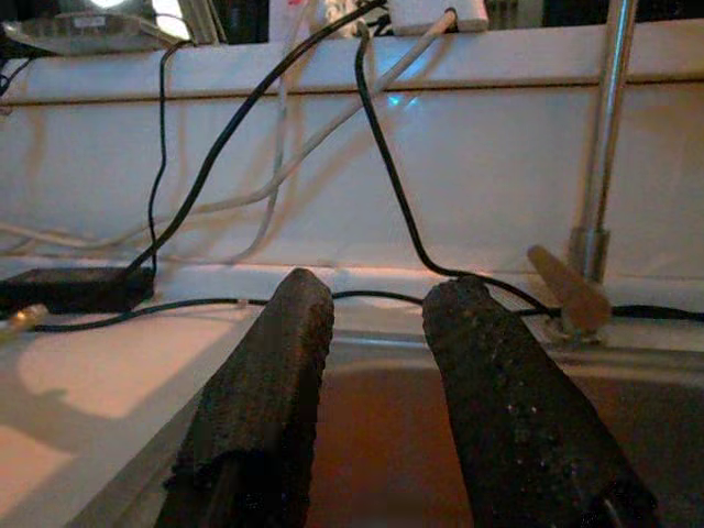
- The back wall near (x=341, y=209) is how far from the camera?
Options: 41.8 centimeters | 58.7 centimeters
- 41.8 centimeters
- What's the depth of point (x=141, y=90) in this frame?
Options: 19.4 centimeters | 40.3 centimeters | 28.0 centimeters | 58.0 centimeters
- 40.3 centimeters
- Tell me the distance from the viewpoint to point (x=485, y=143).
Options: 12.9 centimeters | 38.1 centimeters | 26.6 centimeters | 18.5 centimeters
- 38.1 centimeters
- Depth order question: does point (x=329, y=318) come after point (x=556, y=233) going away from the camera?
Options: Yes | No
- No
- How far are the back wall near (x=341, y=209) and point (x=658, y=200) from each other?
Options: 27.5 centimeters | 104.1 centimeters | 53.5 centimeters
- 27.5 centimeters
